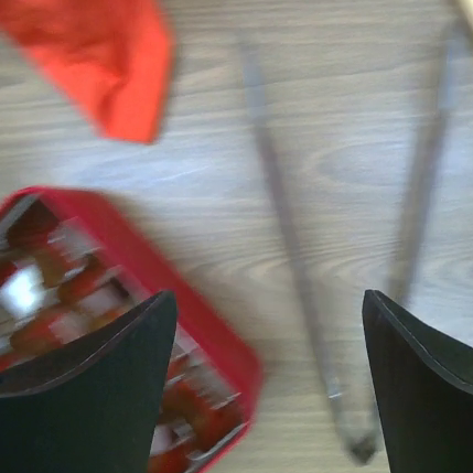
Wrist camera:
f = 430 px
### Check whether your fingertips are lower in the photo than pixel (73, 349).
no

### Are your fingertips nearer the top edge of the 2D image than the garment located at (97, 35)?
no

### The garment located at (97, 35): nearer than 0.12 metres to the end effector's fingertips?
no

